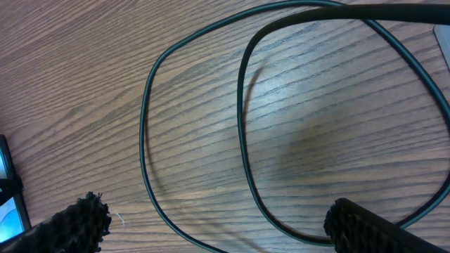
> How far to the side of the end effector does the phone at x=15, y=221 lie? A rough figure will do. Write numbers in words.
left: twenty-eight centimetres
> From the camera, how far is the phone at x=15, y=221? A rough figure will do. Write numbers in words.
thirty centimetres
